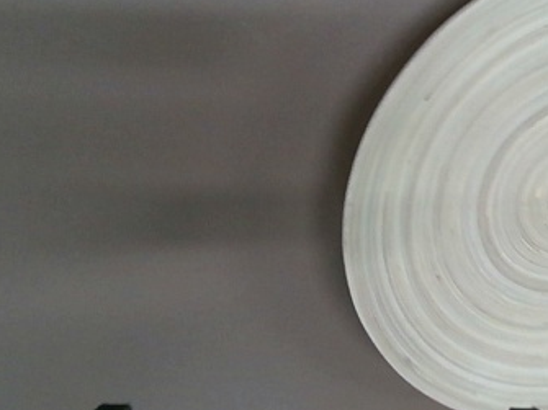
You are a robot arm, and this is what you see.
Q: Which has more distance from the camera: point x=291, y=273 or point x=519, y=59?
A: point x=291, y=273
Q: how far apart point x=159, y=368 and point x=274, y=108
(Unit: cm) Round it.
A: 18
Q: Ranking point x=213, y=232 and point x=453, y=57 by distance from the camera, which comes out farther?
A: point x=213, y=232
